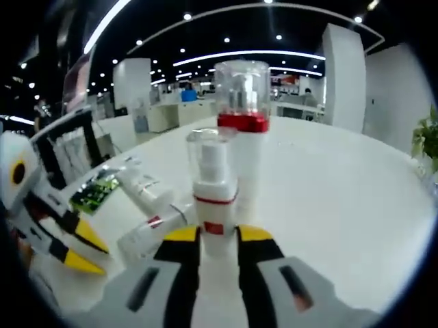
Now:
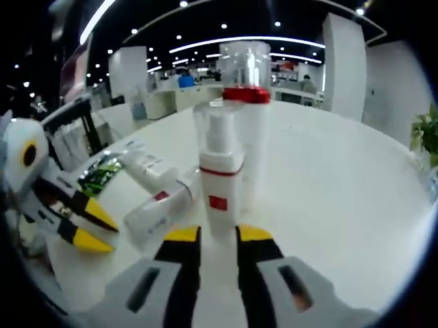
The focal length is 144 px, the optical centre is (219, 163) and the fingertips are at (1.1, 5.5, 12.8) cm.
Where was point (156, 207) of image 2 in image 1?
[149, 232]
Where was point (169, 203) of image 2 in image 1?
[162, 229]
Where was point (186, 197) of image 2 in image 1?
[181, 223]
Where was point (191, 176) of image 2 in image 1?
[187, 201]
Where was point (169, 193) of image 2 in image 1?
[163, 219]
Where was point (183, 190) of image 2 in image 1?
[178, 216]
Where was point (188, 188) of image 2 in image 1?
[183, 214]
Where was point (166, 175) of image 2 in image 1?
[162, 198]
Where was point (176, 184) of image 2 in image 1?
[171, 209]
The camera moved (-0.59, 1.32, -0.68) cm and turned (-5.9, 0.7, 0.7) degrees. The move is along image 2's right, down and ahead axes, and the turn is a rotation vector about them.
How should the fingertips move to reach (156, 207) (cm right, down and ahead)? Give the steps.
In image 1: (149, 232)
Lens distortion: too large to triangulate
Depth by eye ≈ 13.3 cm
Right of the camera ≈ -6.5 cm
Down from the camera ≈ 4.6 cm
Offset = (right, down, depth) − fingertips = (-6.5, 4.6, 13.3) − (1.1, 5.5, 12.8) = (-7.6, -0.9, 0.5) cm
Between the fingers? no
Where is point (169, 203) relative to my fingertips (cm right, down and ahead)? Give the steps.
In image 1: (162, 229)
Lens distortion: too large to triangulate
Depth by eye ≈ 14.3 cm
Right of the camera ≈ -5.3 cm
Down from the camera ≈ 4.3 cm
Offset = (right, down, depth) − fingertips = (-5.3, 4.3, 14.3) − (1.1, 5.5, 12.8) = (-6.4, -1.2, 1.5) cm
Between the fingers? no
